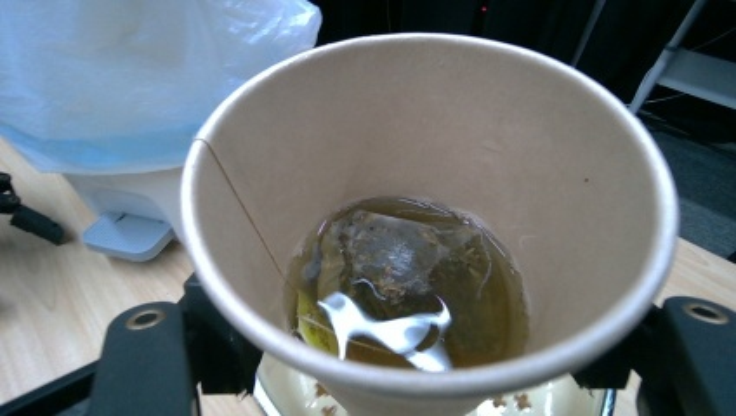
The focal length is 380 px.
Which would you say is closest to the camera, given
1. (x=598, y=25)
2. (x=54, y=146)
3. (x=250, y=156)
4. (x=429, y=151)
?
(x=250, y=156)

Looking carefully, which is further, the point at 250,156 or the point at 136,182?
the point at 136,182

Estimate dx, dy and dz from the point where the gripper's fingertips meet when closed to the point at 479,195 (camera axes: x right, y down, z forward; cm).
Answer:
(2.8, -1.1, 1.2)

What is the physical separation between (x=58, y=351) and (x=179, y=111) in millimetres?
202

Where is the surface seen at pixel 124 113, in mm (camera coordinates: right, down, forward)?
(-150, -58, 231)

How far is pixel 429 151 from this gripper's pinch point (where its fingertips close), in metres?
0.029

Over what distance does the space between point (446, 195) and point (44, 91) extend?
0.236m

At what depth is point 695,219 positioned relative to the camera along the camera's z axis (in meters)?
1.389

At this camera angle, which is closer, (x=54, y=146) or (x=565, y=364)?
(x=565, y=364)

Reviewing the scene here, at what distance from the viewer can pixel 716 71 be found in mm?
1440

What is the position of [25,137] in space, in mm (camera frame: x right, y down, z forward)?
(-223, -46, 244)

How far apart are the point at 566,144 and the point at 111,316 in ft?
1.121

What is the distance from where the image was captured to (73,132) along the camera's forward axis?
0.234 m

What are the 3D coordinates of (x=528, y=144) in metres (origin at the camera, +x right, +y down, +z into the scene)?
(0.040, -0.016, 0.094)

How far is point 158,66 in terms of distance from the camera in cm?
22.4

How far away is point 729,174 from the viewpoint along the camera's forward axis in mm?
1583

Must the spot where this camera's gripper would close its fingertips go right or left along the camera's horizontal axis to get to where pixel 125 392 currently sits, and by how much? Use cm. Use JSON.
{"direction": "left", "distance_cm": 4.1}

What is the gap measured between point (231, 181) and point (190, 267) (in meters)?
0.289

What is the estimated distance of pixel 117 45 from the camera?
8.15 inches

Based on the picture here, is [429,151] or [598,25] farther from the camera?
[598,25]

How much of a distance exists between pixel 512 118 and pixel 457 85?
0.64 inches

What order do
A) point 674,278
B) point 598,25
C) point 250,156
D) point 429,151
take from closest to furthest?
point 250,156, point 429,151, point 674,278, point 598,25

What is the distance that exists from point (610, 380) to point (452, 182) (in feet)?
0.241

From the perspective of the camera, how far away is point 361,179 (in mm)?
132

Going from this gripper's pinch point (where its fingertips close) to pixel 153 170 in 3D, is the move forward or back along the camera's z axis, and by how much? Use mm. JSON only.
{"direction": "forward", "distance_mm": 149}

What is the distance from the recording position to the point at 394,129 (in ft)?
0.379

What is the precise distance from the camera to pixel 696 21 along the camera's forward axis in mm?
1459
